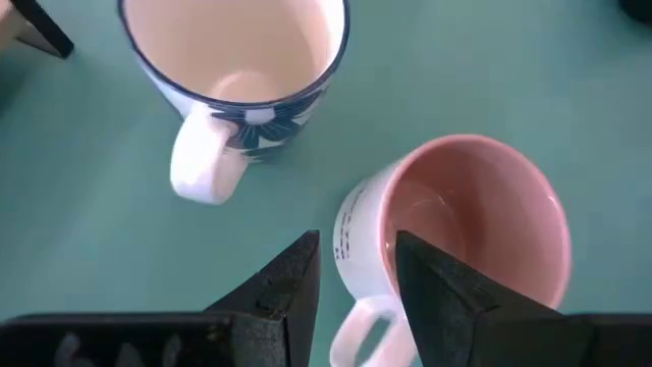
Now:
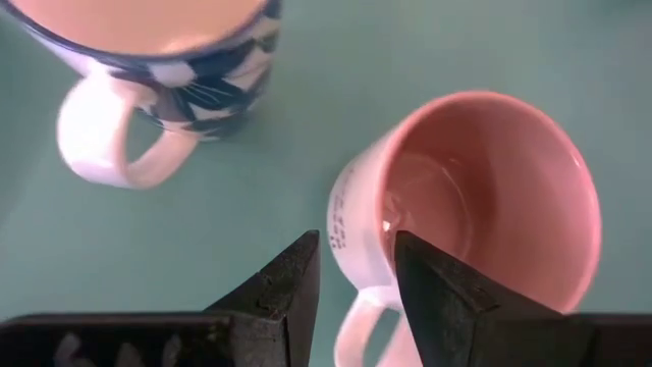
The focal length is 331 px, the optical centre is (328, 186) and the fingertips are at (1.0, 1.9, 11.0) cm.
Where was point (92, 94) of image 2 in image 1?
[196, 129]
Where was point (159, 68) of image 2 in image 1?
[251, 112]
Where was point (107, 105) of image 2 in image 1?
[208, 138]
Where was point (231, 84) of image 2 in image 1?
[295, 122]
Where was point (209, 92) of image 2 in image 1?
[277, 128]
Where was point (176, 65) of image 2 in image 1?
[265, 110]
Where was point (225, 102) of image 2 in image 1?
[284, 135]
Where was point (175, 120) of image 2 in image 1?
[240, 148]
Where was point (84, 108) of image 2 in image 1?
[192, 139]
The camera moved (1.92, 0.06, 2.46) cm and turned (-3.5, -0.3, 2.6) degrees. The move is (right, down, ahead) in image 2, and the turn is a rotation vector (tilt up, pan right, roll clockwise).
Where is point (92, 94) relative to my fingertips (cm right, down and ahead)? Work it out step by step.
Same point in image 1: (196, 129)
Lens distortion: small
Corrected for the turn = (196, 129) rotated by (3.5, 0.3, -2.6) degrees = (194, 114)
Parallax in x = 194 - 92 = 102 px
Pixels from centre = 194 - 328 = -134 px
Depth = (focal length · move right - pixels from centre · move ahead) / parallax = (331 · 1.92 - (-134) · 2.46) / 102 = (635.52 - (-329.64)) / 102 = 965.16 / 102 = 9.5 cm
Right of the camera ≈ -6.9 cm
Down from the camera ≈ -2.7 cm
Offset = (right, down, depth) - fingertips = (-6.9, -2.7, 9.5) - (1.0, 1.9, 11.0) = (-7.9, -4.6, -1.5) cm
Would closing now pinch that exact spot? no
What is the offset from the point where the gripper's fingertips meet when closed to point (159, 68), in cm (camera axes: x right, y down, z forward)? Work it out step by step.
Same point in image 1: (251, 112)
Lens distortion: small
Corrected for the turn = (251, 112) rotated by (3.5, 0.3, -2.6) degrees = (248, 94)
Parallax in x = 248 - 159 = 89 px
Pixels from centre = 248 - 328 = -80 px
Depth = (focal length · move right - pixels from centre · move ahead) / parallax = (331 · 1.92 - (-80) · 2.46) / 89 = (635.52 - (-196.8)) / 89 = 832.32 / 89 = 9.4 cm
Right of the camera = (x - centre x) · depth / focal length = (159 - 328) · 9.4 / 331 = -4.8 cm
Down from the camera = (y - centre y) · depth / focal length = (68 - 186) · 9.4 / 331 = -3.4 cm
Offset = (right, down, depth) - fingertips = (-4.8, -3.4, 9.4) - (1.0, 1.9, 11.0) = (-5.8, -5.3, -1.6) cm
Would closing now pinch that exact spot? no
